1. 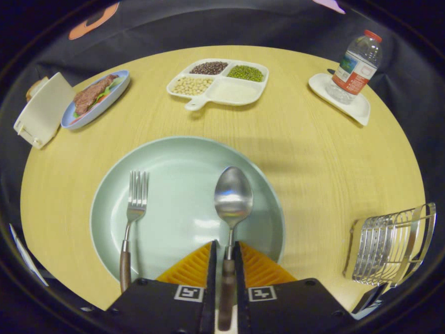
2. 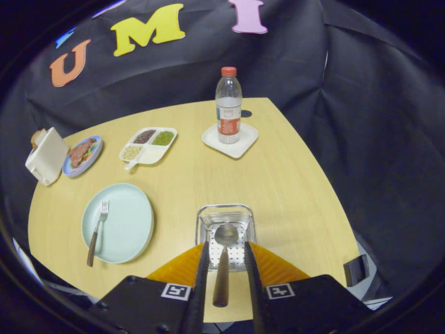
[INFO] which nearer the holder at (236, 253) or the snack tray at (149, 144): the holder
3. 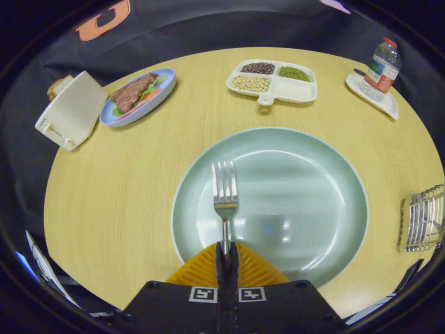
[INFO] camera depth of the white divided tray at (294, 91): 22.5 cm
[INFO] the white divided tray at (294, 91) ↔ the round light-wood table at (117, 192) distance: 34.3 cm
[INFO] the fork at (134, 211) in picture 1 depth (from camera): 15.4 cm
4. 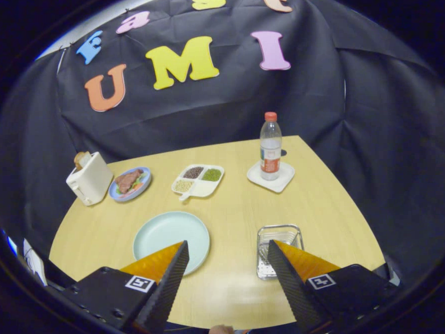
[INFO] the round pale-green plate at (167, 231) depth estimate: 37.1 cm
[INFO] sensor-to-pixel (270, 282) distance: 22.0 cm
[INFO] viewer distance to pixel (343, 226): 28.7 cm
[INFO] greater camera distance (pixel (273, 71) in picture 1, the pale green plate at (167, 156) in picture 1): pixel (273, 71) in picture 1
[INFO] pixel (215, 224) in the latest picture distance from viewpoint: 38.3 cm
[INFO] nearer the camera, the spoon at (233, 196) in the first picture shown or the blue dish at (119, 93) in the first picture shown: the spoon
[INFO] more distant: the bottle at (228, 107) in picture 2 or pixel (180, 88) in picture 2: pixel (180, 88) in picture 2
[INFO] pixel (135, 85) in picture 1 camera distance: 28.4 cm
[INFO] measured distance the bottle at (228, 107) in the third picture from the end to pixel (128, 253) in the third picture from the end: 41.7 cm
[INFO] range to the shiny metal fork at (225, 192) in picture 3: 17.0 cm
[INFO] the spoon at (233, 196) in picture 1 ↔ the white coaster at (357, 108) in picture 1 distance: 33.1 cm
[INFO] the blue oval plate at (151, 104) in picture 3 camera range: 25.0 cm
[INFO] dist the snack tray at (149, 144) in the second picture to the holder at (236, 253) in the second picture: 39.7 cm
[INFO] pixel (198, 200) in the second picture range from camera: 33.0 cm
